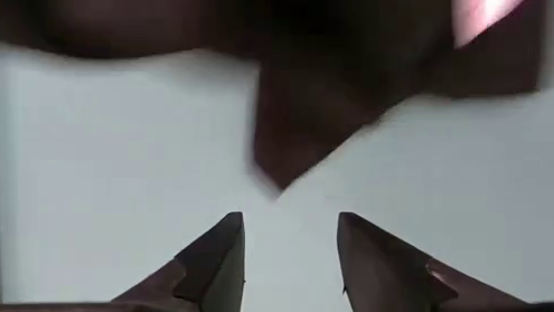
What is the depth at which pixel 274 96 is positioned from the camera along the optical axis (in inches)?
10.21

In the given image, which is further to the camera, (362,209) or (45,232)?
(45,232)

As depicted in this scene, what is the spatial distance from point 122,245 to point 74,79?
0.538 ft

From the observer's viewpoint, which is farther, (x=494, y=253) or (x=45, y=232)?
(x=45, y=232)

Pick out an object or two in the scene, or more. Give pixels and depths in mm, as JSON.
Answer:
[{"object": "towel", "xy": [287, 120], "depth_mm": 259}]

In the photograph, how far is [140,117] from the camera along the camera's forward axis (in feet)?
1.008

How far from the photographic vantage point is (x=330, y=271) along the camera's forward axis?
0.247m

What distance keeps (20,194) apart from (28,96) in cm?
9.9

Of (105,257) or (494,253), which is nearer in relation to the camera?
(494,253)

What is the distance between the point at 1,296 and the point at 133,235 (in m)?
0.183

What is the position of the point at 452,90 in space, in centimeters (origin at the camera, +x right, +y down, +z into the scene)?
(10.7, -4.0, 22.9)

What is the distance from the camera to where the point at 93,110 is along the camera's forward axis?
0.325 metres

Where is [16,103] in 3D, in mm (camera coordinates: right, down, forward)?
(-269, -54, 358)

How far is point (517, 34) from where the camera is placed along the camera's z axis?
218 millimetres

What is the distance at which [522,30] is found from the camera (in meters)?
0.217

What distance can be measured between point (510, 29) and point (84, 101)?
13.17 inches

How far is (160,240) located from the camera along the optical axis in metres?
0.292

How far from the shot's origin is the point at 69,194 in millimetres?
327
